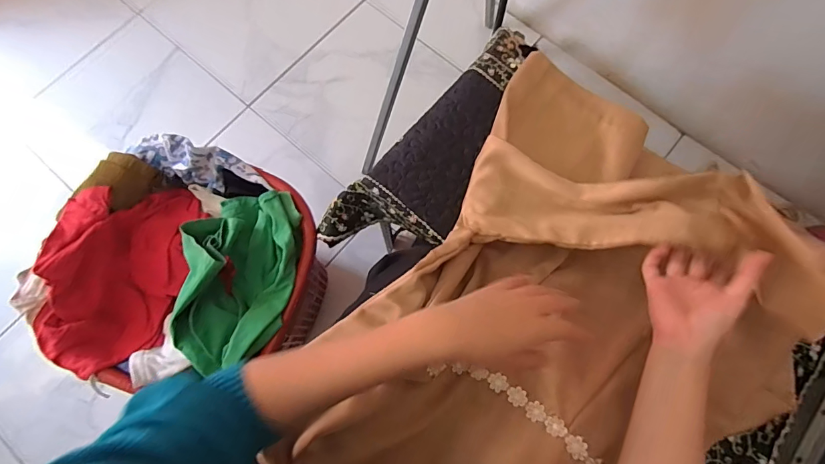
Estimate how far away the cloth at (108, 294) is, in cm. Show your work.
Endpoints: (86, 187), (86, 378)
Real size ≈ 31.3 cm
Size in the image = 378 − 187 = 191 px
Focal length ≈ 430 px
Distance = focal length × real size / size in the image = 430 × 31.3 / 191 = 70.5 cm
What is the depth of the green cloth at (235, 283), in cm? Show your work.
Endpoints: (245, 196), (227, 368)
Real size ≈ 27.6 cm
Size in the image = √((245 − 227)² + (368 − 196)²) = 173 px
Distance = focal length × real size / size in the image = 430 × 27.6 / 173 = 68.6 cm
